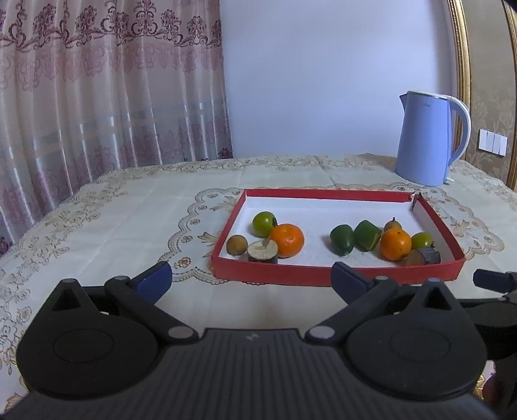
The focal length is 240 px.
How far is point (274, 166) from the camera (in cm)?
61.8
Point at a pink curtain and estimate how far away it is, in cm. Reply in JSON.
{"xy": [97, 97], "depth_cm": 70.1}
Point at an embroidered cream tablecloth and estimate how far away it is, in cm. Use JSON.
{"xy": [113, 220], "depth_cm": 41.1}
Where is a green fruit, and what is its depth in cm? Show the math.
Position in the image: (263, 224)
Endpoints: (255, 235), (271, 212)
Size in pixels = sqrt((271 - 255)^2 + (235 - 212)^2) = 28 px
Physical size ≈ 3.9 cm
Depth = focal length * physical size / size in pixels = 240 * 3.9 / 28 = 33.4 cm
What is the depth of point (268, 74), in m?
1.140
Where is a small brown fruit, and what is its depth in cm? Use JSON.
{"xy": [237, 245], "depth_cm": 29.4}
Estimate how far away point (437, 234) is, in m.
0.280
